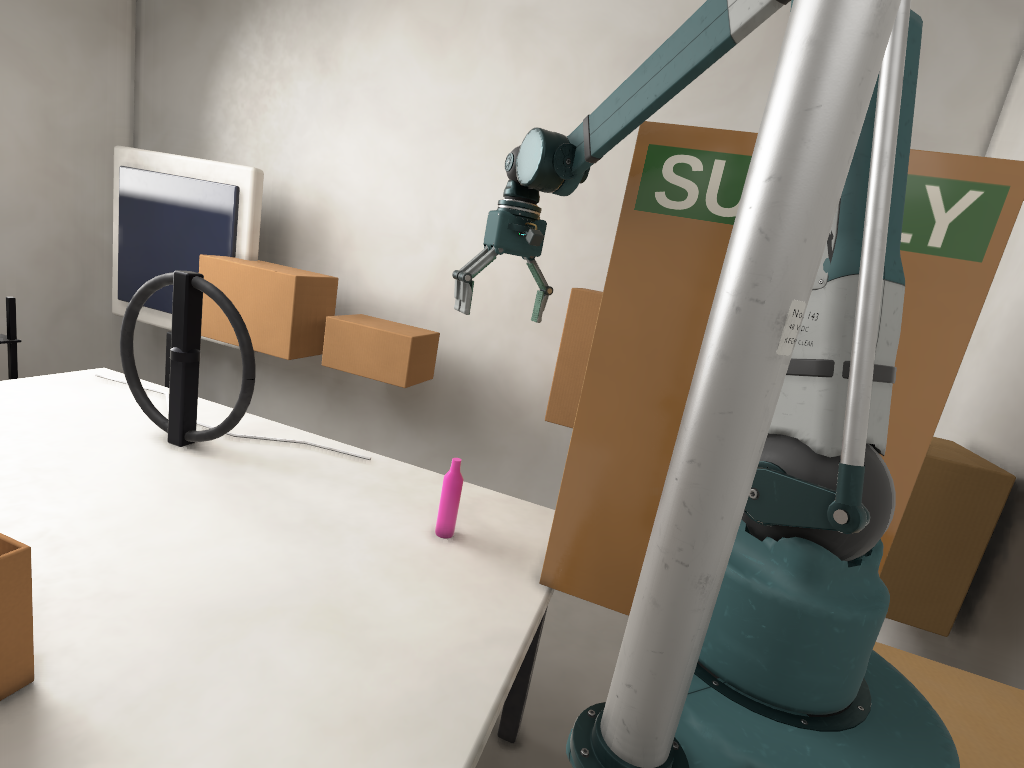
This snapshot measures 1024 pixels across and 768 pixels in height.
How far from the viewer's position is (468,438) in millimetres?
2499

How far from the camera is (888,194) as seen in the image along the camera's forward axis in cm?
38.8

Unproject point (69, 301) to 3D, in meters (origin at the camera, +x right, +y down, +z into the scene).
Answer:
(-2.274, -0.424, 2.727)

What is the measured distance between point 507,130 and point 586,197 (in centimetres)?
44.2

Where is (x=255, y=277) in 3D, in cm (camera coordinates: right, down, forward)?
(-105.4, -43.8, 218.0)

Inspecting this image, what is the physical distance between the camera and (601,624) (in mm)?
2256

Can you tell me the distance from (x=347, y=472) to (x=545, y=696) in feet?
3.440

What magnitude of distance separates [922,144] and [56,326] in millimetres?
3845

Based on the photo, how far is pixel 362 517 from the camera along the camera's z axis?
1311 millimetres

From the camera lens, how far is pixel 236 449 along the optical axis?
1.552 m

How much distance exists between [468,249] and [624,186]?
709 mm

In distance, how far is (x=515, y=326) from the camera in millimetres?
2339

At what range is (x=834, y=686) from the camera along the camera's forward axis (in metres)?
0.465

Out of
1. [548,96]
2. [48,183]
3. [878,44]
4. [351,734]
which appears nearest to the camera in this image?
[878,44]

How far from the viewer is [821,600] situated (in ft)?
1.488

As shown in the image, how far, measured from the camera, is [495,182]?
2263 millimetres

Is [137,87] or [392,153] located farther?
[137,87]

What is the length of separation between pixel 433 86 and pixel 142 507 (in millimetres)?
1962

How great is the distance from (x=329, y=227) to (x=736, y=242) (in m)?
2.541

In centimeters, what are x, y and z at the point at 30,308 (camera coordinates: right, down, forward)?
(-233.3, -36.6, 257.1)

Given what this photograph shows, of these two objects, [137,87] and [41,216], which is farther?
[137,87]

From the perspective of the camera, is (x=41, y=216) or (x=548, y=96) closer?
(x=548, y=96)

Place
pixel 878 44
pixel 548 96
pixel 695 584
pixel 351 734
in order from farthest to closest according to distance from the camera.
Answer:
1. pixel 548 96
2. pixel 351 734
3. pixel 695 584
4. pixel 878 44
